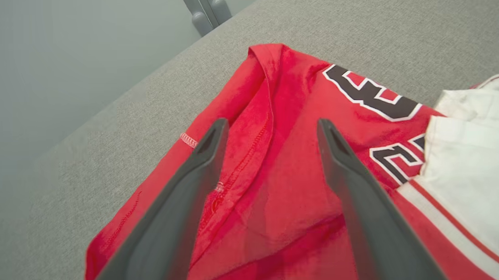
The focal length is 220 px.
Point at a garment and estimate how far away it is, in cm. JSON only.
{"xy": [480, 191], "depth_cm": 13.0}
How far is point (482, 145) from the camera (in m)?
0.138
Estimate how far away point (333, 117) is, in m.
0.176
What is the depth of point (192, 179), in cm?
7.5
